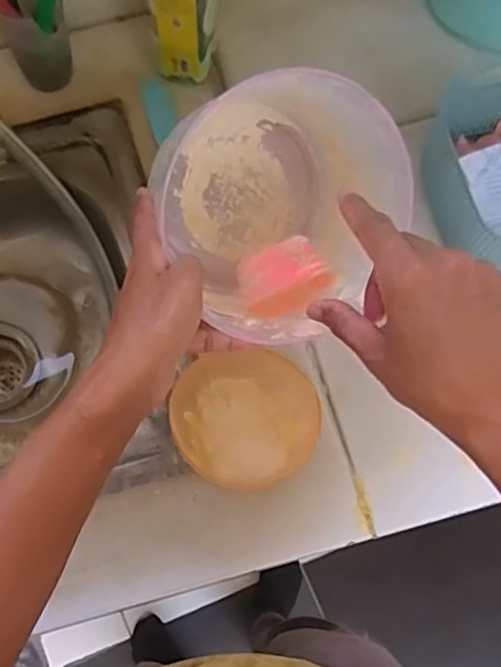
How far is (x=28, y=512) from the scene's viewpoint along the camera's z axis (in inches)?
12.41

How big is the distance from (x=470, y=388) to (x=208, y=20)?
0.483 m

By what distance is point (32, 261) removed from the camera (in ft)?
2.456

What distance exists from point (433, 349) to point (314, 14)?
55.1 centimetres

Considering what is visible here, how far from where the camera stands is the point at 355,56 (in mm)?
753

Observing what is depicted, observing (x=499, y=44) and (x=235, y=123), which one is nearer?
(x=235, y=123)

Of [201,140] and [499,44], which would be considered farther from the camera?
[499,44]

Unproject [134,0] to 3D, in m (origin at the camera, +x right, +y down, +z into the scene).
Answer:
(-0.125, -0.336, 0.721)

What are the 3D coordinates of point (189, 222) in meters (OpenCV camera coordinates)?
(-0.053, -0.087, 0.543)

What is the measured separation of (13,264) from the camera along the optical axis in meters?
0.748

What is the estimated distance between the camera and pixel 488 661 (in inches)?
49.72

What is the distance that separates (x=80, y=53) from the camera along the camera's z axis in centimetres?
71.3

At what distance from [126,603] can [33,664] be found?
0.871m

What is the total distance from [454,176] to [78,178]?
0.366 m

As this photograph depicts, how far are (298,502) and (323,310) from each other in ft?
0.785

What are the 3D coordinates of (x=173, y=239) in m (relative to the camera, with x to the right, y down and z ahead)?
(-0.067, -0.074, 0.541)

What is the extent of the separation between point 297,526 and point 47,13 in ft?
1.679

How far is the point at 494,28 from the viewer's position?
71.1 cm

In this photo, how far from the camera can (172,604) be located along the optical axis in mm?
1214

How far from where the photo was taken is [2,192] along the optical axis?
693 millimetres
